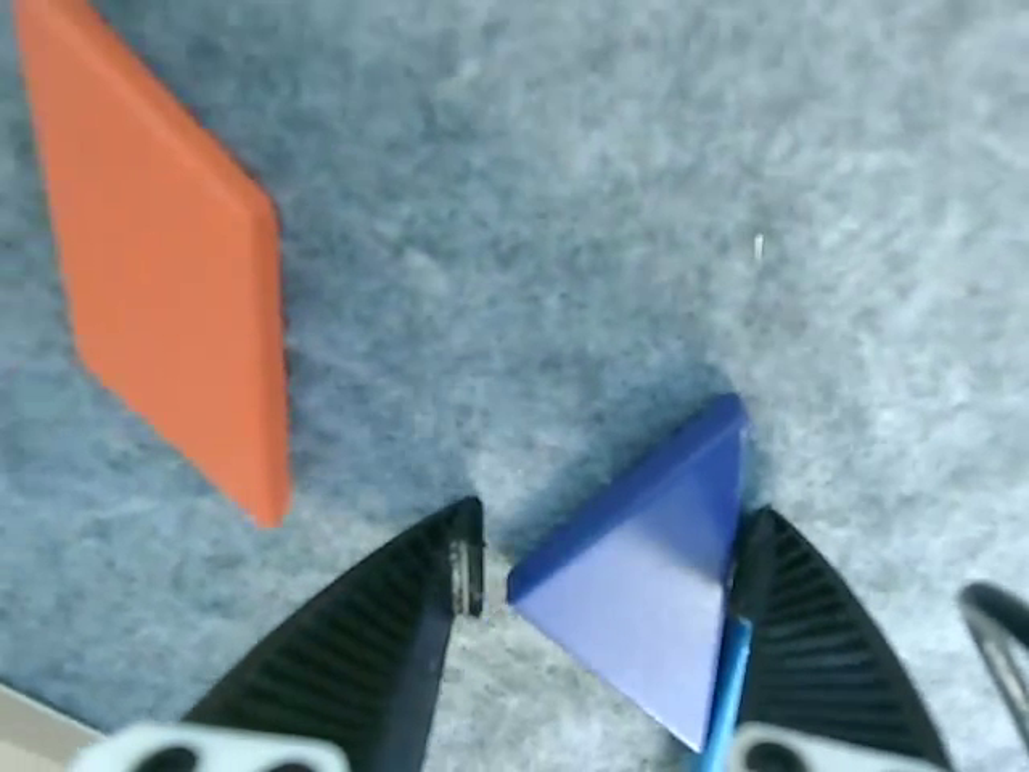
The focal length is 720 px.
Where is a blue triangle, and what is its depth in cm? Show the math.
Location: (643, 563)
Edges: (539, 544), (728, 574)
Size in pixels = √((728 - 539)² + (574 - 544)²) = 191 px
Physical size ≈ 2.9 cm
Distance from the camera = focal length · physical size / size in pixels = 720 · 2.9 / 191 = 10.9 cm
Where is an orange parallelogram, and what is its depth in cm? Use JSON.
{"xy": [169, 250], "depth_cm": 9.1}
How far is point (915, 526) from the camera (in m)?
0.117
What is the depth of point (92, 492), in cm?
11.8
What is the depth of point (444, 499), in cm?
11.7
